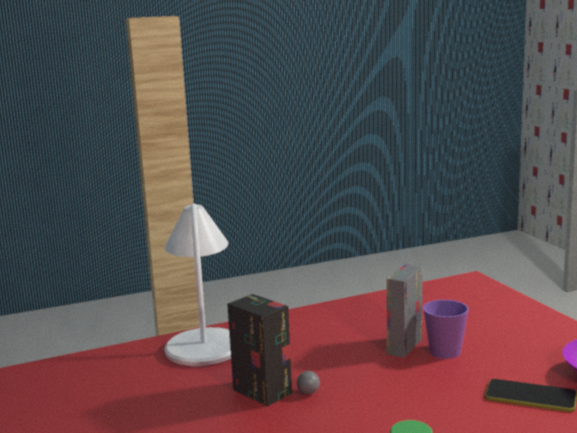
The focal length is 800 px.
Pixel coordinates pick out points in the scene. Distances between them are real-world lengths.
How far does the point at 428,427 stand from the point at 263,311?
39.2 centimetres

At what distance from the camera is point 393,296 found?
1.573 m

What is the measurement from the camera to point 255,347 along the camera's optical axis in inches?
56.02

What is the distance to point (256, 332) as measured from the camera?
1.411m

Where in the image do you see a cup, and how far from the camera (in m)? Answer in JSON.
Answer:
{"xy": [445, 327], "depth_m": 1.556}

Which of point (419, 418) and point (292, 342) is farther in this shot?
point (292, 342)

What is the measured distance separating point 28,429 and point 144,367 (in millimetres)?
275

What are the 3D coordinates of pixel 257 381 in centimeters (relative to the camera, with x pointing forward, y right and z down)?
(144.1, -5.6, 29.6)

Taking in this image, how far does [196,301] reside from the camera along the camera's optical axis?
256.8cm

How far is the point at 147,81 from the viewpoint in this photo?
2342 mm

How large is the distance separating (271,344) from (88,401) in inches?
14.39

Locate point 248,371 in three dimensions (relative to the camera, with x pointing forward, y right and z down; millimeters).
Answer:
(1454, -72, 281)

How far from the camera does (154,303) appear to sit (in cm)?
254.3

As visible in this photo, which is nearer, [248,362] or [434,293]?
[248,362]

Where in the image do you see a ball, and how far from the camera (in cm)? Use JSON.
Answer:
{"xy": [307, 382], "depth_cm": 145.0}

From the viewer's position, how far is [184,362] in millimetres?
1604

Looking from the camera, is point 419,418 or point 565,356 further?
point 565,356

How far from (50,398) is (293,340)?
49.9 centimetres

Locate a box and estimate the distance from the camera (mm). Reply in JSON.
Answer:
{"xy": [260, 349], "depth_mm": 1413}

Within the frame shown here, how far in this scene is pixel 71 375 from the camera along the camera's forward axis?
159.4cm
